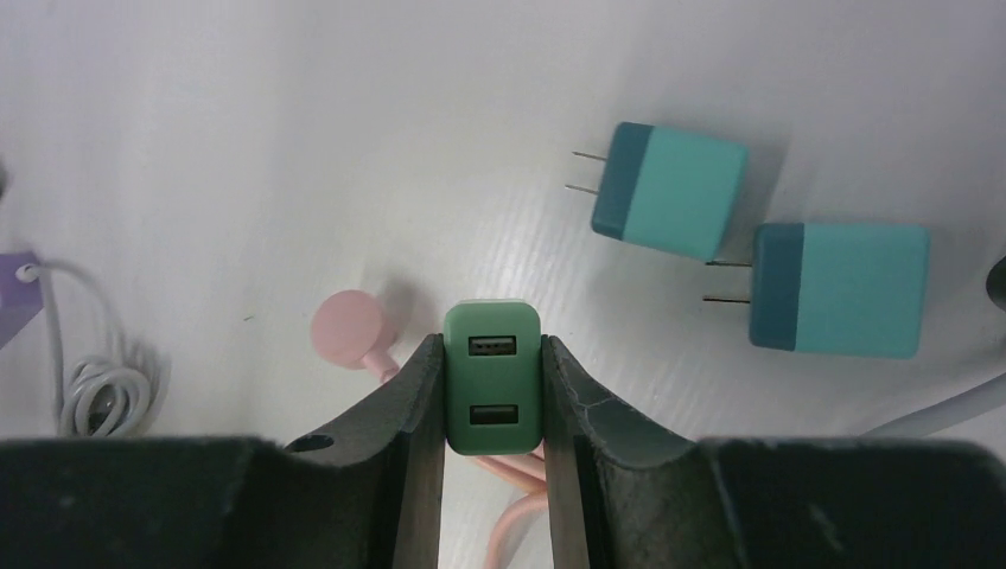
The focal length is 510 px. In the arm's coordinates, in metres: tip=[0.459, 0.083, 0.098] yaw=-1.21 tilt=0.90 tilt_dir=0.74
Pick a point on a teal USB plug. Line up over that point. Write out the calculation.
Teal USB plug: pixel (490, 326)
Going straight down, the gripper lands at: (575, 313)
Offset right in the picture ~ 0.007 m (measured in the arm's xy plane; from this camera angle, the point appears left of the landing spot)
Offset up in the picture ~ 0.008 m (measured in the arm's xy plane; from this camera angle, the point appears below the landing spot)
Picture right, in the arm's axes = (cos(yaw), sin(yaw)) = (cos(-1.21), sin(-1.21)) = (0.353, -0.936)
Picture up, in the arm's axes = (-sin(yaw), cos(yaw)) = (0.936, 0.353)
Move = offset right * picture right + offset up * picture up = 0.007 * (0.353, -0.936) + 0.008 * (0.936, 0.353) = (0.010, -0.004) m
Target = tip + move = (0.459, 0.083) + (0.010, -0.004) = (0.469, 0.079) m
Length of the move = sqrt(0.010**2 + (-0.004)**2) = 0.011 m
Lined up before the move (within 0.02 m)? 0.011 < 0.02, so yes
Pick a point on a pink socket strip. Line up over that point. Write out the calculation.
Pink socket strip: pixel (354, 334)
Going straight down, the gripper lands at: (575, 313)
Offset right in the picture ~ -0.097 m
Offset up in the picture ~ -0.011 m
Picture right, in the arm's axes = (cos(yaw), sin(yaw)) = (cos(-1.21), sin(-1.21)) = (0.353, -0.936)
Picture up, in the arm's axes = (-sin(yaw), cos(yaw)) = (0.936, 0.353)
Move = offset right * picture right + offset up * picture up = -0.097 * (0.353, -0.936) + (-0.011) * (0.936, 0.353) = (-0.045, 0.087) m
Target = tip + move = (0.459, 0.083) + (-0.045, 0.087) = (0.414, 0.170) m
Length of the move = sqrt((-0.045)**2 + 0.087**2) = 0.098 m
Lined up before the move (within 0.02 m)? 0.098 >= 0.02, so no
